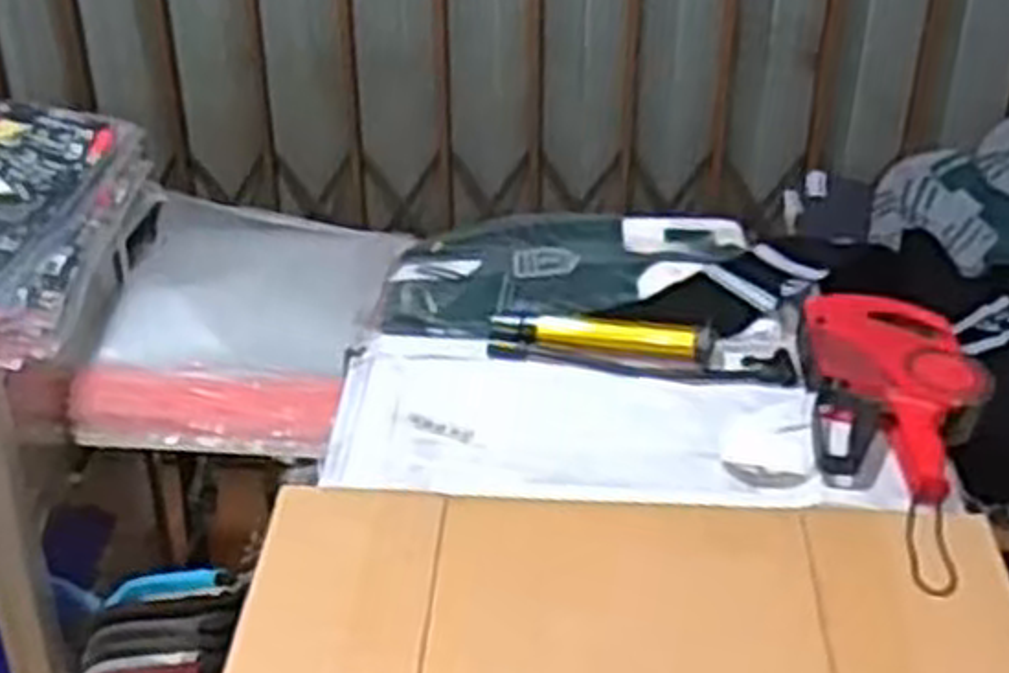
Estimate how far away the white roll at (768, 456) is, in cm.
99.3
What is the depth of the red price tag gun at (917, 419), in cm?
97.7
